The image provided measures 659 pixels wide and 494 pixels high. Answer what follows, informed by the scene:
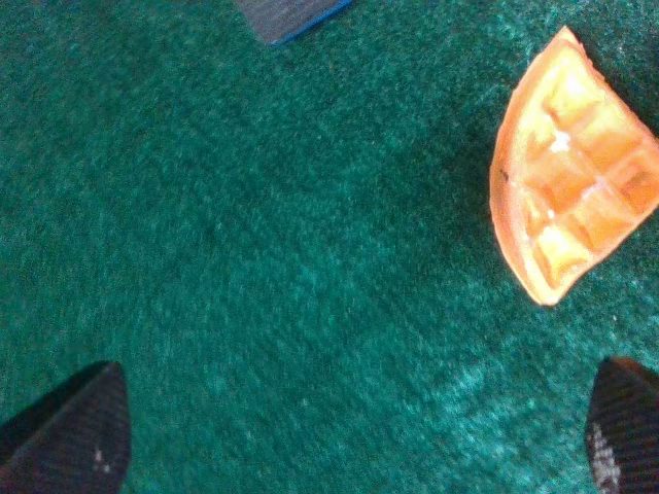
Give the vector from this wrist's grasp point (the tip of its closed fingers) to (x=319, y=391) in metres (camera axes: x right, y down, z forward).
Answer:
(-0.011, 0.039, 0.184)

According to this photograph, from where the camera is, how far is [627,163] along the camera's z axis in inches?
9.57

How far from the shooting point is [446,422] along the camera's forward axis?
12.06 inches

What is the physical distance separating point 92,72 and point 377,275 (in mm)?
158

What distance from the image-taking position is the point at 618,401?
3.96 inches

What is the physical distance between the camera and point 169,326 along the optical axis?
0.306 meters

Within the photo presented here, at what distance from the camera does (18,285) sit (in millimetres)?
307

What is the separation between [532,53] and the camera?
26.6 cm

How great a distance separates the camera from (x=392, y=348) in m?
0.300

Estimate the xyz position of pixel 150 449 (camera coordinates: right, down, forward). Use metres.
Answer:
(-0.094, 0.101, 0.322)

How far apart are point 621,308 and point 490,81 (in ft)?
0.391

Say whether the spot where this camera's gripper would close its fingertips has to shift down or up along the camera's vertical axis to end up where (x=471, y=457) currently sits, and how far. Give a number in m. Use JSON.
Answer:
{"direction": "down", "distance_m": 0.072}

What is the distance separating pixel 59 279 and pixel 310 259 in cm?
12.3

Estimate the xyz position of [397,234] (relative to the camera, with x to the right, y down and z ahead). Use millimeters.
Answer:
(29, -8, 288)

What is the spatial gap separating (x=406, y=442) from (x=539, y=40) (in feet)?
0.640

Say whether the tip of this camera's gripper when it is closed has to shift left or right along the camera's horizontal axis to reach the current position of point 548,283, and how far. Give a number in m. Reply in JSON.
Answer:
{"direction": "right", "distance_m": 0.085}

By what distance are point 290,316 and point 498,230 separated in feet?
0.345

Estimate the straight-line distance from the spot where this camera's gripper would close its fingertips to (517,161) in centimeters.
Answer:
15.7

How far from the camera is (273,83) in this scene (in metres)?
0.277

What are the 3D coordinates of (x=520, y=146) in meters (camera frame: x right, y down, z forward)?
(0.073, -0.041, 0.247)

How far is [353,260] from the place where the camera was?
11.51 inches

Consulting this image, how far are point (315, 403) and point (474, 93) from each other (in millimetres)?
165
